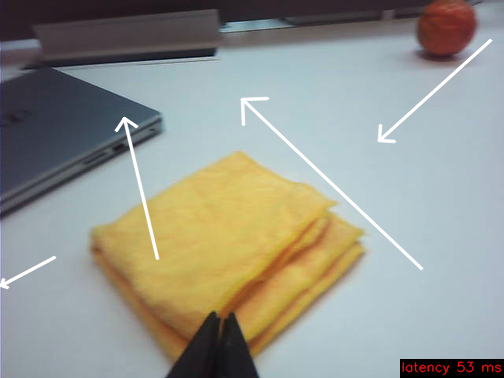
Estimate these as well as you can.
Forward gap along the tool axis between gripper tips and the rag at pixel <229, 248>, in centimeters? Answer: 12.4 centimetres.
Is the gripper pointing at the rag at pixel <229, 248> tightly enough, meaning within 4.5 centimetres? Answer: No.
